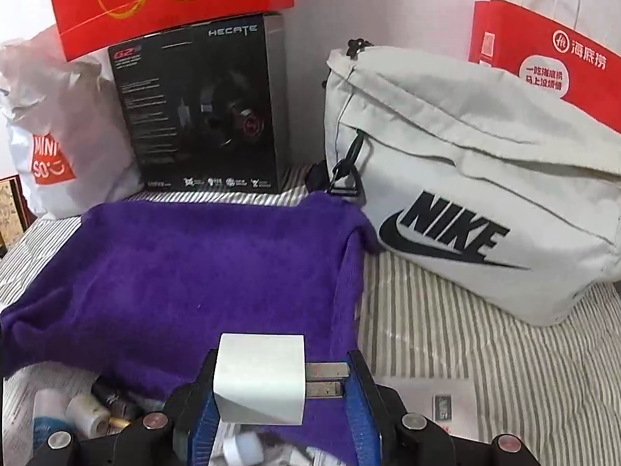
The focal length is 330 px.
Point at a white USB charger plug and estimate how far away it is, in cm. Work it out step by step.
Position in the image: (259, 379)
Edges: (213, 378), (305, 380)
Apparent size = sqrt((305 - 213)**2 + (380 - 378)**2) = 92 px
Real size ~ 2.9 cm
Depth = focal length * real size / apparent size = 330 * 2.9 / 92 = 10.4 cm
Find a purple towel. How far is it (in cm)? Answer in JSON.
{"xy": [182, 275], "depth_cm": 32.3}
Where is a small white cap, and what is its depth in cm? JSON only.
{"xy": [243, 451], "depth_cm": 18.5}
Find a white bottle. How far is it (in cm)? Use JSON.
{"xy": [85, 411], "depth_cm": 19.5}
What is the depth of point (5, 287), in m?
0.342
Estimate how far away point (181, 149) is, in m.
0.401
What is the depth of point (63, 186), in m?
0.376
